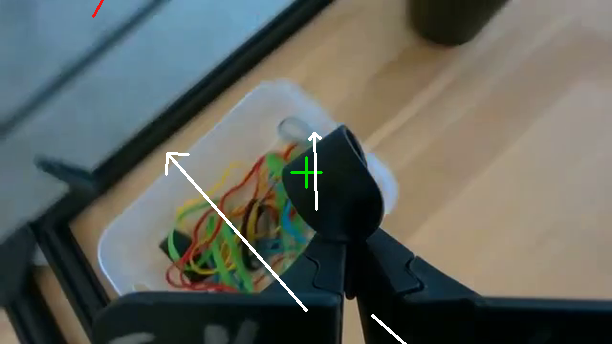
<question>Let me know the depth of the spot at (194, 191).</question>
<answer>30.2 centimeters</answer>
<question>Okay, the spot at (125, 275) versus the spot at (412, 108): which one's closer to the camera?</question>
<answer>the spot at (125, 275)</answer>
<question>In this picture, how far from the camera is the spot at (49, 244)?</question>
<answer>30.5 centimeters</answer>
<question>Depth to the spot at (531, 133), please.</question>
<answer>28.5 centimeters</answer>
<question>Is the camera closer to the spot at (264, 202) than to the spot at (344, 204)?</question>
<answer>no</answer>
